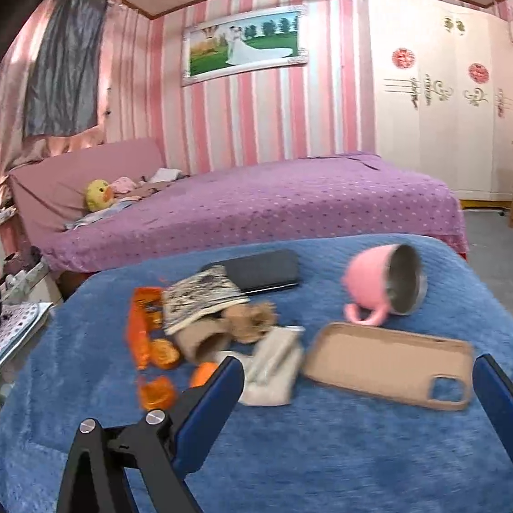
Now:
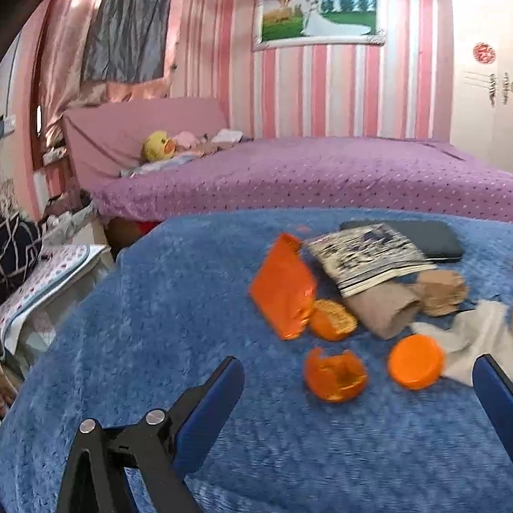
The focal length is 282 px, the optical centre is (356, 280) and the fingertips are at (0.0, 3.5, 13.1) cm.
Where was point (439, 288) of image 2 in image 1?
[237, 320]
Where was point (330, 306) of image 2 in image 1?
[162, 343]
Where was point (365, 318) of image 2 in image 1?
[183, 351]
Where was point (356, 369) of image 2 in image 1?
[165, 390]
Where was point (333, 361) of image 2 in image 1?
[151, 384]
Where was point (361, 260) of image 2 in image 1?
[184, 303]
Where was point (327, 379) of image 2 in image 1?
[141, 395]
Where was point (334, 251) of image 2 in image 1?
[172, 298]
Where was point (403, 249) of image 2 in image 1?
[220, 288]
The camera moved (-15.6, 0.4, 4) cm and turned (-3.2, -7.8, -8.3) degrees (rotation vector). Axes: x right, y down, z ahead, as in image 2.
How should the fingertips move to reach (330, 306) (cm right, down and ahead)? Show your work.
Match in image 1: (162, 343)
Lens distortion: too large to triangulate
Depth: about 22.8 cm
Right of the camera = (x - centre x) * depth / focal length = (330 - 356) * 22.8 / 282 = -2.1 cm
Down from the camera = (y - centre y) * depth / focal length = (306 - 280) * 22.8 / 282 = 2.1 cm
Offset = (right, down, depth) - fingertips = (-2.1, 2.1, 22.8) - (0.0, 3.5, 13.1) = (-2.1, -1.4, 9.7) cm
Would closing now pinch that exact spot? no
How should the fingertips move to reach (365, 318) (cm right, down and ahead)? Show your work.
Match in image 1: (183, 351)
Lens distortion: too large to triangulate
Depth: about 22.6 cm
Right of the camera = (x - centre x) * depth / focal length = (365 - 356) * 22.6 / 282 = 0.7 cm
Down from the camera = (y - centre y) * depth / focal length = (318 - 280) * 22.6 / 282 = 3.0 cm
Offset = (right, down, depth) - fingertips = (0.7, 3.0, 22.6) - (0.0, 3.5, 13.1) = (0.7, -0.5, 9.5) cm
Would closing now pinch that exact spot? no
